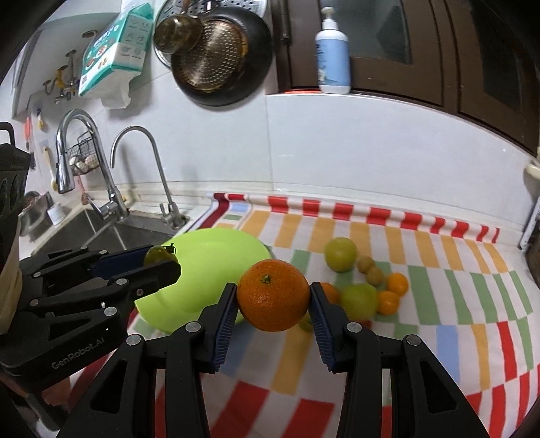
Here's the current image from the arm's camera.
How wide do my fingers need to spread to hold the orange at (272, 291) in inches? Return JSON. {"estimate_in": 1.6}
